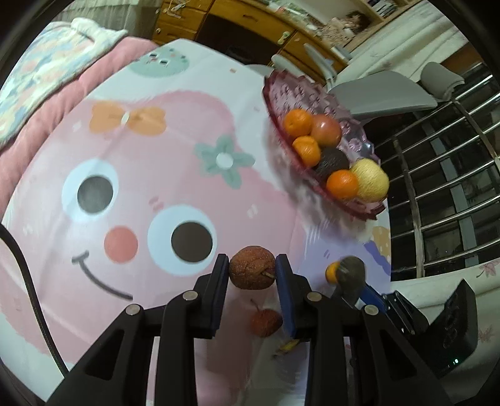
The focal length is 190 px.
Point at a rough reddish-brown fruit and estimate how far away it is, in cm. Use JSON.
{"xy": [250, 261], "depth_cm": 11.4}
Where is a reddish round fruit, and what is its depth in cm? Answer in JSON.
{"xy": [327, 131], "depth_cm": 26.2}
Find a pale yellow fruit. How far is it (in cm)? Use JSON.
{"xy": [372, 179], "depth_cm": 21.8}
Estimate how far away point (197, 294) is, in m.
0.08
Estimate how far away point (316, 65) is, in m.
0.78
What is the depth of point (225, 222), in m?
0.20
